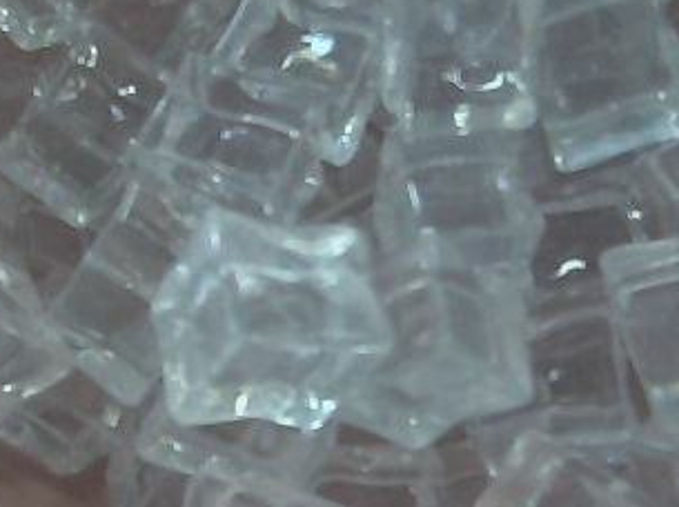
The surface at column 335, row 201 and the surface at column 92, row 374 are 4.7cm apart.
From the viewpoint of this photo, the surface at column 335, row 201 is 16.6cm away.
The distance of the surface at column 85, row 250 from the surface at column 70, row 138 is about 1.9cm.
The estimated distance from the surface at column 542, row 245 to the surface at column 45, row 147 is 8.1cm.
The camera sees the surface at column 45, row 147 at a depth of 16.7cm.
The distance between the camera and the surface at column 542, row 245 comes out to 16.4cm.
The surface at column 85, row 250 appears at a camera distance of 16.4cm.
